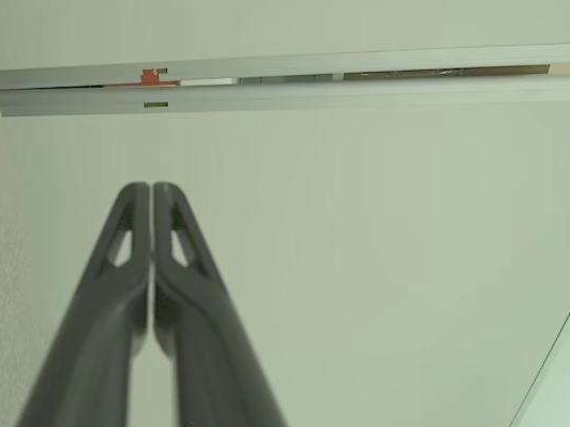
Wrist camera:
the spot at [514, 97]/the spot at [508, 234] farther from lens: the spot at [508, 234]
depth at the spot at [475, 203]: 94.4cm
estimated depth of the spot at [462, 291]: 107.0cm
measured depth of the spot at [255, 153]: 80.6cm
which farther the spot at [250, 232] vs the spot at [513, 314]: the spot at [513, 314]
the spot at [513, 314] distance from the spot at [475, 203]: 30.2cm
